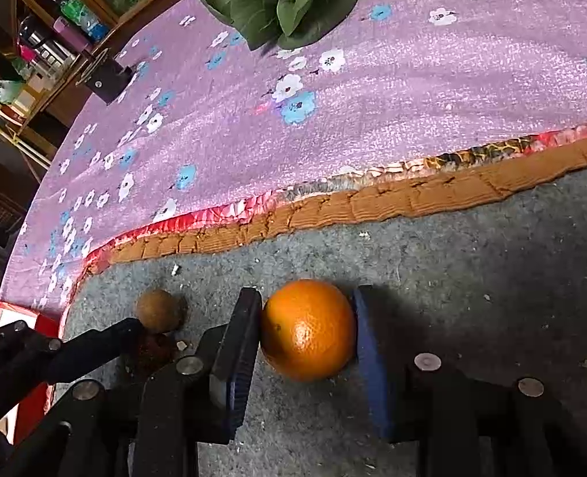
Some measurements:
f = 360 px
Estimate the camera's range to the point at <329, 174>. 16 cm.
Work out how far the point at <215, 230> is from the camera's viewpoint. 18 cm.
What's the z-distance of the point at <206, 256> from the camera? 18 cm.
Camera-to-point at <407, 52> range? 17 cm.
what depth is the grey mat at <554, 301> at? 9 cm.
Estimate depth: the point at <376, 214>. 13 cm.
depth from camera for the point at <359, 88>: 18 cm.
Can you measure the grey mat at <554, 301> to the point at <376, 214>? 7 cm.
